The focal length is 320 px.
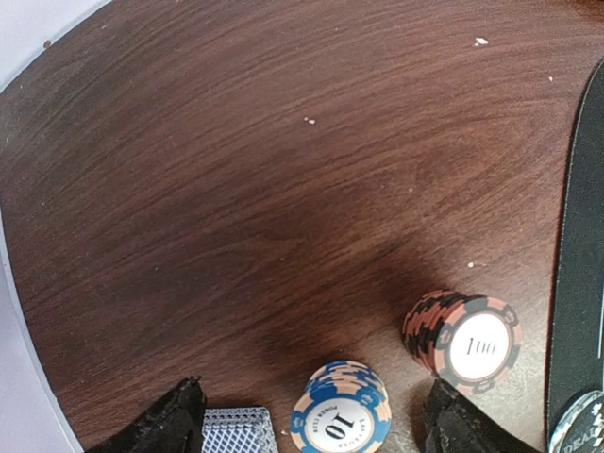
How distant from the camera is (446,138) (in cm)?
15.3

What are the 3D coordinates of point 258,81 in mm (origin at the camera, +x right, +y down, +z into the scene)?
(-29, -86, 160)

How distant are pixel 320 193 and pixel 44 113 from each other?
21.6 cm

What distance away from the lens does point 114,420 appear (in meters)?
0.15

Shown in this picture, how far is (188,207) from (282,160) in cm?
5.4

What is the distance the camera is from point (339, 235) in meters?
0.15

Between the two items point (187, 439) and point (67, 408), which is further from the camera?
point (67, 408)

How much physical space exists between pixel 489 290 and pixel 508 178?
2.43 inches

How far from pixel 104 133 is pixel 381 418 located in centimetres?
21.6

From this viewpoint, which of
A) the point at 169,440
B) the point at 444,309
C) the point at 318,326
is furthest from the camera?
the point at 318,326

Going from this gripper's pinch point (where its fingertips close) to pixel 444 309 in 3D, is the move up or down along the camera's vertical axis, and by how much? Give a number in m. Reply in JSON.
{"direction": "up", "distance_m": 0.024}

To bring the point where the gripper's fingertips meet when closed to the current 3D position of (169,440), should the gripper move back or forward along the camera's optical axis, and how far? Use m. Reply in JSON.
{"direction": "back", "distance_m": 0.026}

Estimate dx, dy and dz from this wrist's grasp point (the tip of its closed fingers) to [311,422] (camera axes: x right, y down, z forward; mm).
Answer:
(-1, 24, 23)

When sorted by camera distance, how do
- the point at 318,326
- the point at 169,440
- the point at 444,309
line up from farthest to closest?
1. the point at 318,326
2. the point at 444,309
3. the point at 169,440

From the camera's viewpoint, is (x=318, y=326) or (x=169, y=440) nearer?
(x=169, y=440)

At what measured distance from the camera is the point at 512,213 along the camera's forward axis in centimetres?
14.9

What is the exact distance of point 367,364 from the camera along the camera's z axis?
0.482 feet

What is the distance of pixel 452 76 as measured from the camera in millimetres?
156

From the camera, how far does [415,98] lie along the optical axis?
15.6 cm

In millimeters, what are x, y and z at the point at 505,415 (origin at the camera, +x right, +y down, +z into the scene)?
(112, 104, 140)

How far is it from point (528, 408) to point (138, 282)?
23.7 centimetres

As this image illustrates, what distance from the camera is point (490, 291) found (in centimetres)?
14.6

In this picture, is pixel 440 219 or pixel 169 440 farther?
pixel 440 219

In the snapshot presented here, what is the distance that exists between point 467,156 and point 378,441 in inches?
5.74

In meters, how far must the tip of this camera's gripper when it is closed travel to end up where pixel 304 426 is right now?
0.03

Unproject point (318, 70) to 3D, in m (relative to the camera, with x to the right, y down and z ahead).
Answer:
(0.004, -0.092, 0.159)

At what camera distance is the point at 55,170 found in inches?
6.43
